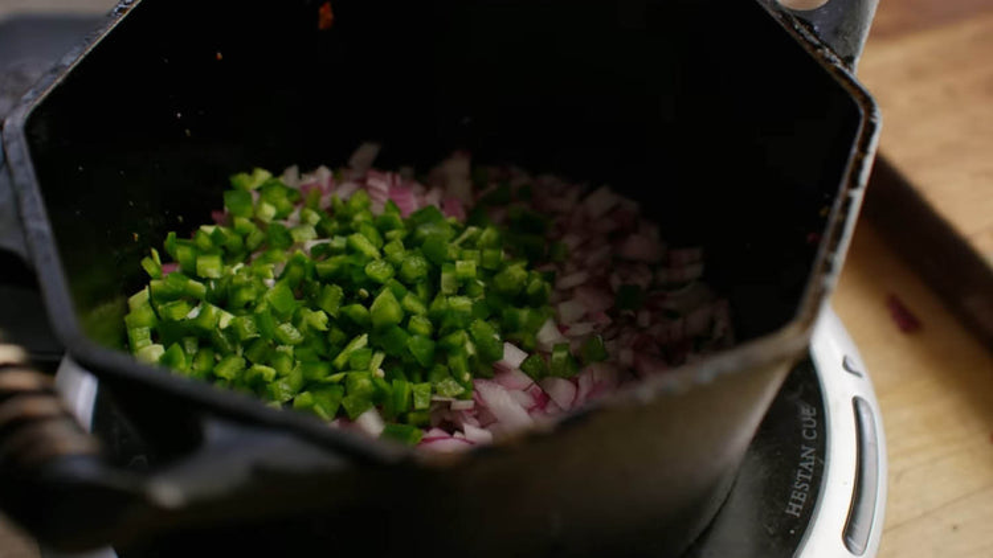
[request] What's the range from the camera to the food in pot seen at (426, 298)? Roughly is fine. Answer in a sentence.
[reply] The camera sees the food in pot seen at (426, 298) at a depth of 14 inches.
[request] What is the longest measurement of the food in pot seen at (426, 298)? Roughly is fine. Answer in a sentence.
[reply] The longest side of the food in pot seen at (426, 298) is approximately 7 inches.
